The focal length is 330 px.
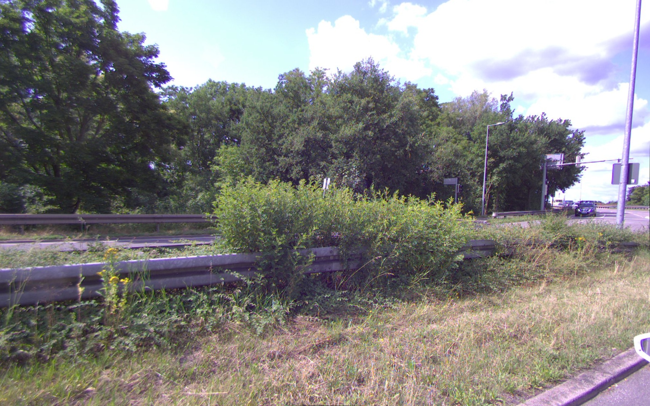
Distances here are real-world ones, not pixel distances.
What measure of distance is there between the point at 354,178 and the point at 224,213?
54.9 ft

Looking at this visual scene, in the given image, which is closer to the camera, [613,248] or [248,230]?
[248,230]

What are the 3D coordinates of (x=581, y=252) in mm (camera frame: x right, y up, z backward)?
(5336, -952, -7017)

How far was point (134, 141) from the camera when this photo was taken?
51.3ft

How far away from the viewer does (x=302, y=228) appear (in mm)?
3898

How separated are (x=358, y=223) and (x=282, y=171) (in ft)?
82.6

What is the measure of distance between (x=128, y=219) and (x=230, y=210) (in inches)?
430

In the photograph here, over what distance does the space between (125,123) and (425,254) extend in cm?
1319

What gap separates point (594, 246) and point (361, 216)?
685 cm

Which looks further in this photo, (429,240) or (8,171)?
(8,171)

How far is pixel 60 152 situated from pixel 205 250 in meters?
13.6

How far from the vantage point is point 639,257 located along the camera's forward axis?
809cm

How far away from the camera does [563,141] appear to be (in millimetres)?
41805

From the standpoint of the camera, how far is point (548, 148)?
41.2m

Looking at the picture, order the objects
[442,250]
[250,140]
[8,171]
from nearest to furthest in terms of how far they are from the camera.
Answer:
[442,250], [8,171], [250,140]

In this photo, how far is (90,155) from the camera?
44.3 feet

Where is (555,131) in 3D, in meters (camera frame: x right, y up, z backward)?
(27.52, 8.56, -40.31)

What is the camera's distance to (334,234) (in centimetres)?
425

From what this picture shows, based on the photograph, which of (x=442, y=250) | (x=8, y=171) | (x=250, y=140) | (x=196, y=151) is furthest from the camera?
(x=196, y=151)

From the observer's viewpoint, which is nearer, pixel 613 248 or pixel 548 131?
pixel 613 248

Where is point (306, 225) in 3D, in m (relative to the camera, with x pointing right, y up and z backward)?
(-0.24, -0.22, -3.90)

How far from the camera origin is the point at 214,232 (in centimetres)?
370

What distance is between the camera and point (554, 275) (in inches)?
224
